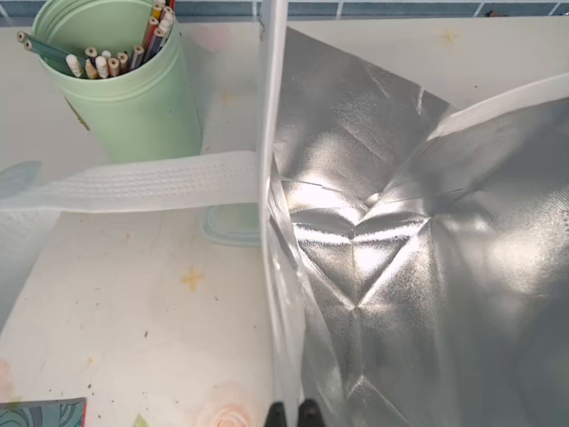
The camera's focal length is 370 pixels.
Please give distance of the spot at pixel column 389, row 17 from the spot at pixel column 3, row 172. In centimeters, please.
Estimated: 54.3 cm.
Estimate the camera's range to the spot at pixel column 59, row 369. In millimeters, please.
Estimated at 351 mm.
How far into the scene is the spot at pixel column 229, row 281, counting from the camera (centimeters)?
Depth: 38.6 cm.
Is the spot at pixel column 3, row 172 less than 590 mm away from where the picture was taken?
yes
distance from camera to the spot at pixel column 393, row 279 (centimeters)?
The depth is 26.4 cm.
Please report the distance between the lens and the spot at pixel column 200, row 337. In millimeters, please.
The depth is 366 mm.
